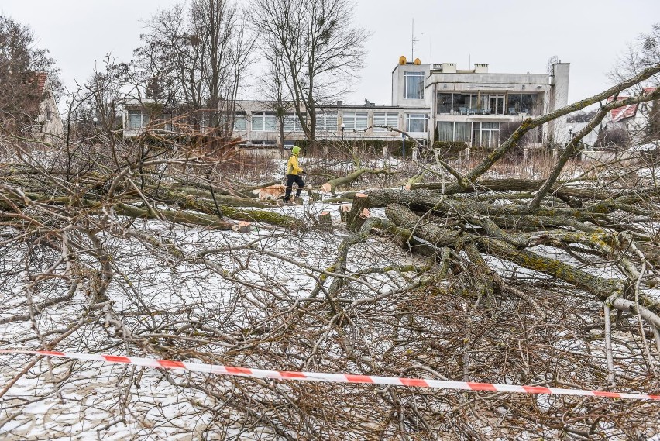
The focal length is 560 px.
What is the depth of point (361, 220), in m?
7.707
